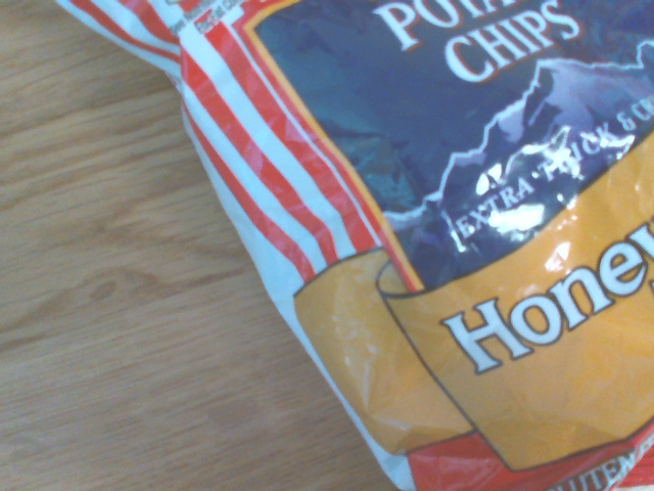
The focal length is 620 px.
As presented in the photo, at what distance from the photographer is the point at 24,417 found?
135mm

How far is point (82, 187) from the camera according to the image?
0.142 meters

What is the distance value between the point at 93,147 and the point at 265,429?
0.250 feet

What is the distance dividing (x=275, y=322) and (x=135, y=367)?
0.108ft

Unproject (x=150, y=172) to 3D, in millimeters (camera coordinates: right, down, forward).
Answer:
(-41, -17, 145)

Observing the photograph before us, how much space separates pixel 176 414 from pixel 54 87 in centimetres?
8.0

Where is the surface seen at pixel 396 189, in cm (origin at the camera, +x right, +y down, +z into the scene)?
(1.0, -0.8, 9.1)

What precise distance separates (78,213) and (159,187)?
0.062 feet

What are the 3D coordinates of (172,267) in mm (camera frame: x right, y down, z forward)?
(-36, 5, 144)

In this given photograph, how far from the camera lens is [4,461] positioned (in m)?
0.134

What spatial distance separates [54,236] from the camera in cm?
14.0

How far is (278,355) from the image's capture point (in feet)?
0.480

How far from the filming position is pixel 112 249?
142 mm

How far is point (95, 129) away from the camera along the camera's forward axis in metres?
0.144

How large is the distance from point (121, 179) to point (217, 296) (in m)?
0.035

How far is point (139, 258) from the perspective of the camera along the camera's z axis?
0.469 feet

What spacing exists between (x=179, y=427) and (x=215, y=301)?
29 millimetres

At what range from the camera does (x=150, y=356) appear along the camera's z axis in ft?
0.466
